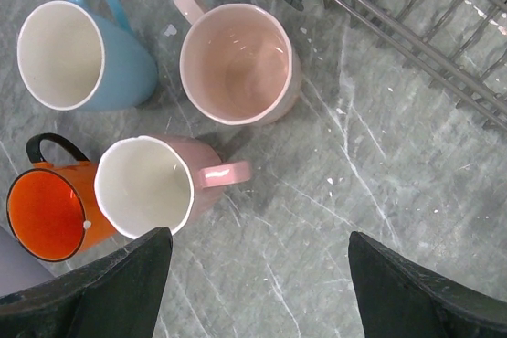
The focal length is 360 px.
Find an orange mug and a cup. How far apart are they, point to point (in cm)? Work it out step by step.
Orange mug: at (57, 219), depth ≈ 38.0 cm
Cup: at (239, 62), depth ≈ 34.6 cm
Offset across the image ≈ 25.1 cm
Depth offset = 38.0 − 34.6 = 3.4 cm
Distance = √(offset across the image² + depth offset²) = √(25.1² + 3.4²) = 25.3 cm
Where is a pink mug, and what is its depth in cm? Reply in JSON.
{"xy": [156, 180], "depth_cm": 35.2}
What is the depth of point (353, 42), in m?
0.327
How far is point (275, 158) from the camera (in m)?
0.361
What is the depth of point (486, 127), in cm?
31.3
